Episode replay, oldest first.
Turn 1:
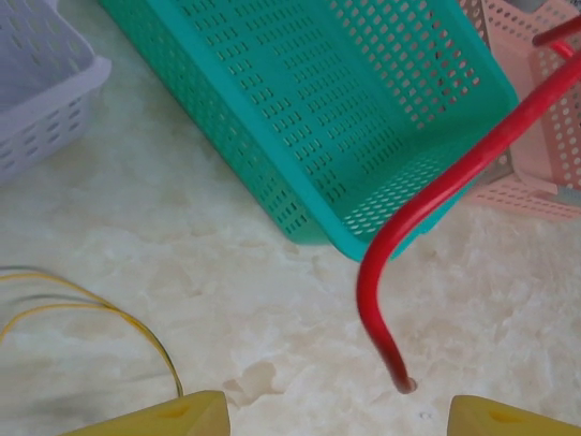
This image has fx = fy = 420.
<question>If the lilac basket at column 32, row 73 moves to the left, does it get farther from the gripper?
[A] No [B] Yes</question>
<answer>B</answer>
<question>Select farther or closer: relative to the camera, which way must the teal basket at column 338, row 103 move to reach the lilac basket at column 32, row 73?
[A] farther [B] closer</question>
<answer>B</answer>
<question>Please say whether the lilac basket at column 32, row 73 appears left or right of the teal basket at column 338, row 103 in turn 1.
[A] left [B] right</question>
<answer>A</answer>
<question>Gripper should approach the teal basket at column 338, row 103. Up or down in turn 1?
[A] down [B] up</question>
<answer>B</answer>
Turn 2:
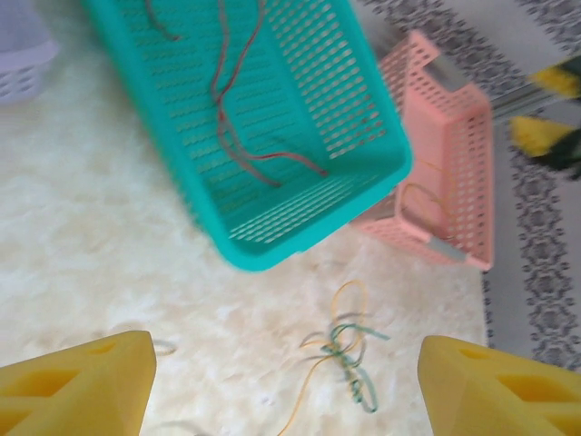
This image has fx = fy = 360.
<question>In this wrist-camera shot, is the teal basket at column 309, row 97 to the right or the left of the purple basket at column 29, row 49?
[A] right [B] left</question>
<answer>A</answer>
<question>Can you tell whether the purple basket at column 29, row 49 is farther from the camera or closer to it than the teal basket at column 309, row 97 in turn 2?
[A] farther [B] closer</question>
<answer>B</answer>
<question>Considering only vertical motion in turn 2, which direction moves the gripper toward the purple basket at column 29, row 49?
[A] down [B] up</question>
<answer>B</answer>
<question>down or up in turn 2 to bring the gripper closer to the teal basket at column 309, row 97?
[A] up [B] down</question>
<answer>A</answer>
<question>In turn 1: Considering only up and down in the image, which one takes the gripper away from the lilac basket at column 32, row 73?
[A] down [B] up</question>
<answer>A</answer>
